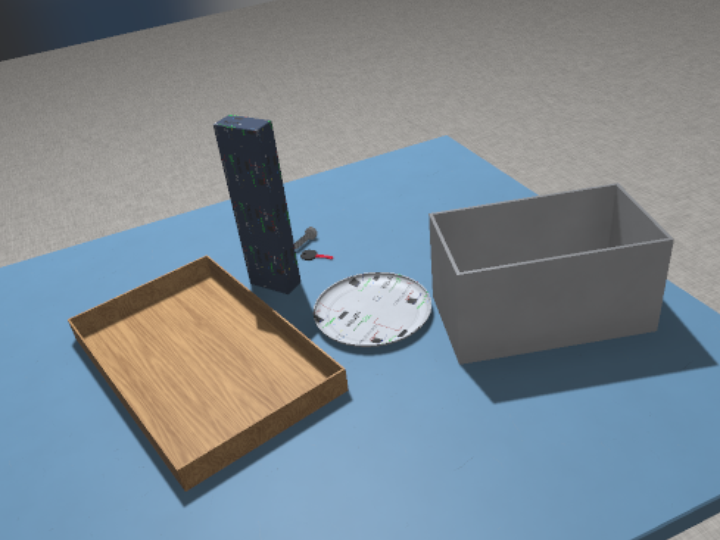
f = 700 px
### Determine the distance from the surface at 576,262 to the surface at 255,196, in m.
About 0.401 meters.

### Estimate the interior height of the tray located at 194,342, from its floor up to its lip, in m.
About 0.031 meters.

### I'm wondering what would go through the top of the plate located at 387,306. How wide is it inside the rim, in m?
About 0.151 meters.

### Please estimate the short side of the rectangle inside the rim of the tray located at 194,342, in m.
About 0.207 meters.

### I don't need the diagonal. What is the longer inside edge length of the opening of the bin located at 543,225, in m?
About 0.231 meters.

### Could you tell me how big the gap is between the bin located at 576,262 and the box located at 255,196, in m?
About 0.191 meters.

